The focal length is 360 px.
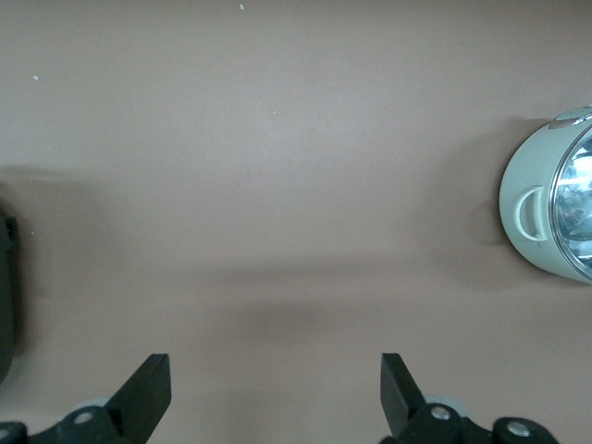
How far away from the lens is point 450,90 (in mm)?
555

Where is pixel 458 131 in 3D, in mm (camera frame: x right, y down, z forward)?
(251, -149, 562)

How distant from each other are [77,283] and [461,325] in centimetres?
64.4

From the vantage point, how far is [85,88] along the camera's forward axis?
1.822 feet

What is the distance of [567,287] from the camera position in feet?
1.94

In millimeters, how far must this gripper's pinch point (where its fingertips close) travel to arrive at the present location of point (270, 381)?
490

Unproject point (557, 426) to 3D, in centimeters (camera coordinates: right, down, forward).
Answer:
(44.8, 34.8, 61.8)

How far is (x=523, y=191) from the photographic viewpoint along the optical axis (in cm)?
49.5

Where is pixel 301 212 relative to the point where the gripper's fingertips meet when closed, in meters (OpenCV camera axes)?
(0.014, -0.084, 0.412)

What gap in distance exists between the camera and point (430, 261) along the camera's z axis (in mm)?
586

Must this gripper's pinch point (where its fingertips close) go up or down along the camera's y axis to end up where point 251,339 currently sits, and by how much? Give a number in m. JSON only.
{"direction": "down", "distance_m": 0.129}

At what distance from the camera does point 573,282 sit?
59.0cm

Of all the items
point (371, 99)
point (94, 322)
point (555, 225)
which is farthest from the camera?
point (94, 322)

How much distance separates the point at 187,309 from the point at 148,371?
47.8cm

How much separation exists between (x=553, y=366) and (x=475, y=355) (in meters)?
0.14

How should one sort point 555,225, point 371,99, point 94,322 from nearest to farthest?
point 555,225, point 371,99, point 94,322

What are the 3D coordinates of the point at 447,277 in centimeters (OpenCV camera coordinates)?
(24.4, 8.6, 58.9)

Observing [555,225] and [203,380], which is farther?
[203,380]

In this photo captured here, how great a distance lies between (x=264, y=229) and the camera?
579mm

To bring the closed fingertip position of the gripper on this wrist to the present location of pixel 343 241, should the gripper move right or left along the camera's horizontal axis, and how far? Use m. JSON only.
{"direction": "right", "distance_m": 0.083}

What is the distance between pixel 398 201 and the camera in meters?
0.57

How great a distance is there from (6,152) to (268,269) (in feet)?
1.50

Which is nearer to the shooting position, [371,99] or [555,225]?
[555,225]

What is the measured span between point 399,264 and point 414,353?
0.518 ft

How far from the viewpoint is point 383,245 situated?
58.3cm

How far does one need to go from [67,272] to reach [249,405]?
1.244 feet
